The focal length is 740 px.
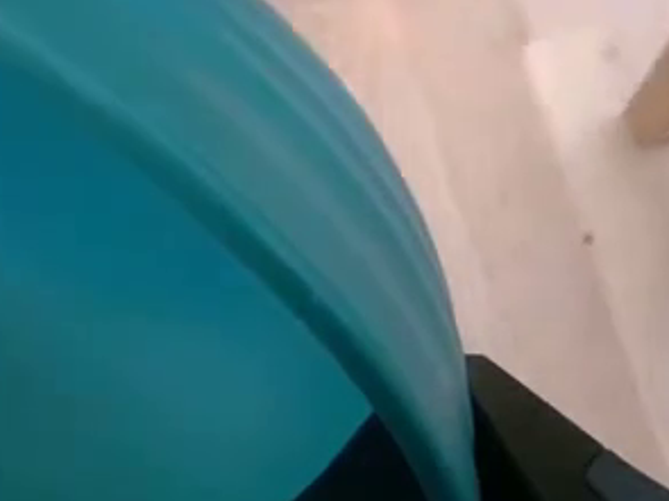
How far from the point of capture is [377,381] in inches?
2.39

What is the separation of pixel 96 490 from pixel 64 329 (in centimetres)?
3.1

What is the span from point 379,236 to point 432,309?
0.012 m

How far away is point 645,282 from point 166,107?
0.285 meters

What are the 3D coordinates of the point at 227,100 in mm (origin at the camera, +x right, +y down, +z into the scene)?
(-9, -13, 65)

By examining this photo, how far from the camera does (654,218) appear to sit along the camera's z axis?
1.002 feet

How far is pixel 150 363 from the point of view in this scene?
0.137 metres

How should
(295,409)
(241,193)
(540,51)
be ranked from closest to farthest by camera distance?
(241,193) → (295,409) → (540,51)

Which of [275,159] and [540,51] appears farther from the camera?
[540,51]

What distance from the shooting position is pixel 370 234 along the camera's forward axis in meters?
0.074

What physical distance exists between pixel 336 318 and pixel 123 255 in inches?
3.21

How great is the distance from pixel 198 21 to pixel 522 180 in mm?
264

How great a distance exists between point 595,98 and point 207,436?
25.2 centimetres

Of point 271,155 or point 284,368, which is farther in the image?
point 284,368

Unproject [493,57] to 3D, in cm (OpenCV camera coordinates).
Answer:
(7.2, -8.7, 32.8)

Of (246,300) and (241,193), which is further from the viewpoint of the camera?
(246,300)

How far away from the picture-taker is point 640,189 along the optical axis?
30.8 centimetres

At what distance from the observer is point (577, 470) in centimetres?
6.8

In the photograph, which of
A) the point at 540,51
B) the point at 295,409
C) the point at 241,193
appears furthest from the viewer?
the point at 540,51

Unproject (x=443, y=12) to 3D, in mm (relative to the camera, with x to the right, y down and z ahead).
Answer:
(50, -109, 336)

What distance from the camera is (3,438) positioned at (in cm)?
14.0

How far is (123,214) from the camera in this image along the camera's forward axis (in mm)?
127

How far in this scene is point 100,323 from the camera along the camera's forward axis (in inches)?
5.39
